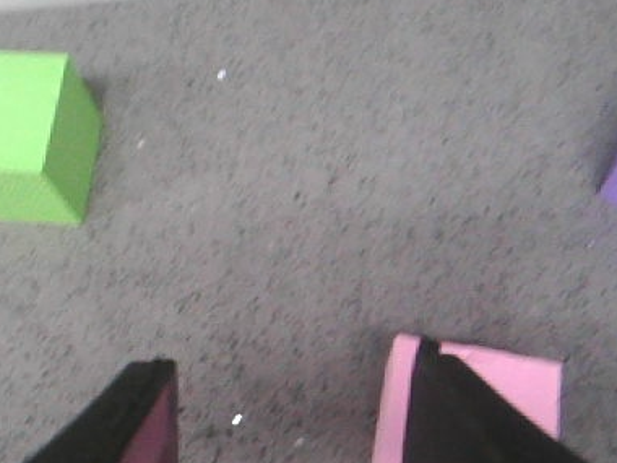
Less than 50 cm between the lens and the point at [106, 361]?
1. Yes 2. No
1
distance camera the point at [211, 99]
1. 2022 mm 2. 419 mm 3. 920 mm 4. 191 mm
2
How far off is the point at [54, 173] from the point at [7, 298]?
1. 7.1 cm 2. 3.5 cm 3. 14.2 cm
1
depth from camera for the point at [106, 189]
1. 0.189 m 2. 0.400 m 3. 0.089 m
2
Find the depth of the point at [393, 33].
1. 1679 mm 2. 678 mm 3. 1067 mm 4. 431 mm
4
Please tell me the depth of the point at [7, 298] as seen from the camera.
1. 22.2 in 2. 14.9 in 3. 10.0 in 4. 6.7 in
2
